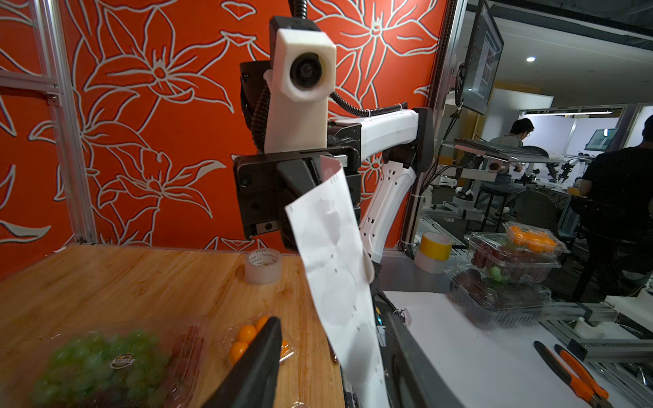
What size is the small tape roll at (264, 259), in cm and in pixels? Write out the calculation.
Physical span ≈ 9.2 cm
Edge pixels: (263, 248), (263, 284)
Span in the image = 284 - 248 = 36 px
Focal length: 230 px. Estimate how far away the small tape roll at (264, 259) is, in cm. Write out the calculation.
Depth = focal length · physical span / span in the image = 230 · 9.2 / 36 = 58.8 cm
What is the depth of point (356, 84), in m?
0.683
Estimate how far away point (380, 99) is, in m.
0.702
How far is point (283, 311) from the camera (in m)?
0.496
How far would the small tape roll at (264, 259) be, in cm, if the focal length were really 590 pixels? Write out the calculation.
Depth = focal length · physical span / span in the image = 590 · 9.2 / 36 = 150.8 cm
